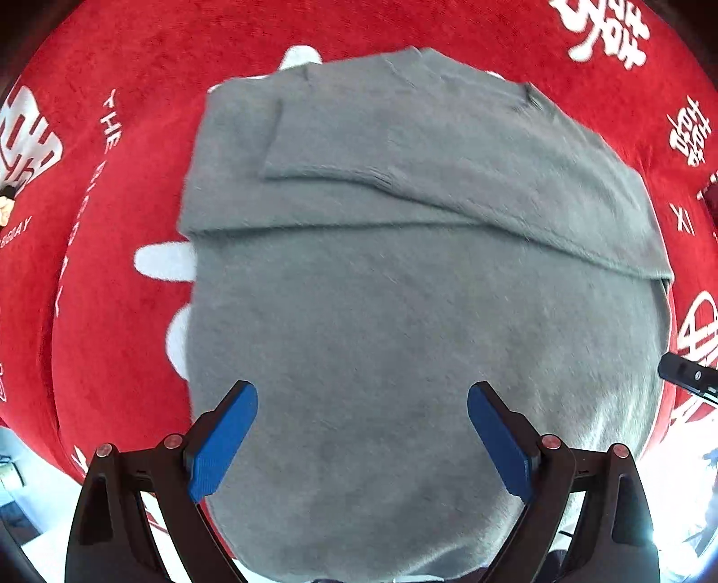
Q1. Does the gap between the lens and the red cloth located at (135, 350) exceed 7.2 centimetres? True or false?
A1. true

Q2. Tell me how far into the scene the point at (238, 138) sits, measured from the camera. (in cm)
A2. approx. 16.6 centimetres

Q3. Distance of the point at (583, 413) from the lens in cm?
A3. approx. 13.7 centimetres

